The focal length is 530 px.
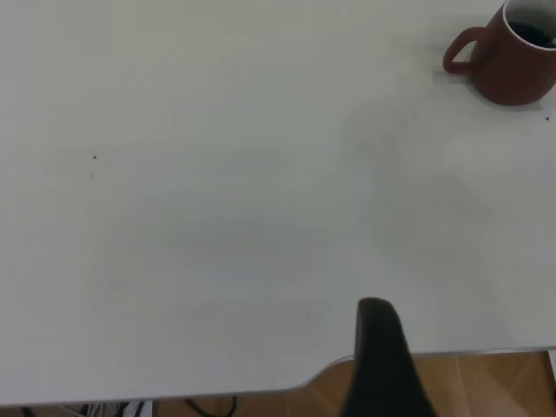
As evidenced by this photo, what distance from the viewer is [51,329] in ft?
1.531

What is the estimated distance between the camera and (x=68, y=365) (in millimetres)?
454

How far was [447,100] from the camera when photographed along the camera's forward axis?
23.23 inches

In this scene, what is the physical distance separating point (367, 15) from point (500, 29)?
17.2cm

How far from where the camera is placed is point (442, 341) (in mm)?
472

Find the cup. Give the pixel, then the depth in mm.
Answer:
[512,65], 528 mm

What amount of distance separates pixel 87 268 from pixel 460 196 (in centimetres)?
36.8

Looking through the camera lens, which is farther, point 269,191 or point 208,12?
point 208,12

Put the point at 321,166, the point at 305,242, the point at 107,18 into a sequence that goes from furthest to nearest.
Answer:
the point at 107,18 > the point at 321,166 > the point at 305,242

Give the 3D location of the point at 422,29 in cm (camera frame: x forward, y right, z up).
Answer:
(63.4, 16.4, 21.9)

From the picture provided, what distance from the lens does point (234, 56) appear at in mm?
607

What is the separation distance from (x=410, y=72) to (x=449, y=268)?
236mm

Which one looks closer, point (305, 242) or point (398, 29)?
point (305, 242)

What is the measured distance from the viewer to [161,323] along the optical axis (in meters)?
0.472

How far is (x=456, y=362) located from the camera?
140.4cm

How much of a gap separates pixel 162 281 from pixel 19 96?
0.266 meters

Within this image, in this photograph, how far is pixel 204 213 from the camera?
0.520m

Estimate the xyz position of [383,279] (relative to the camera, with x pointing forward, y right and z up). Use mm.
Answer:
(496, 93, -60)
